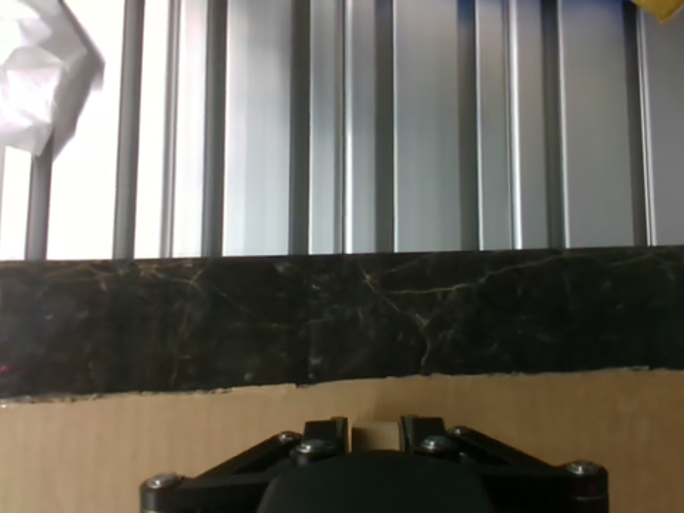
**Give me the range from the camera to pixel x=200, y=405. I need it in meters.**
Approximately 0.287 meters

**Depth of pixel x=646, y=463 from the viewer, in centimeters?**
Approximately 27.2 centimeters

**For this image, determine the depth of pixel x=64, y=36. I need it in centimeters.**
Approximately 30.4 centimeters

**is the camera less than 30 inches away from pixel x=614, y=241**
Yes

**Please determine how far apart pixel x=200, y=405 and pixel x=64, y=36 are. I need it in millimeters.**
Approximately 179 millimeters

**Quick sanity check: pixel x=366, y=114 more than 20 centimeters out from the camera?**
Yes

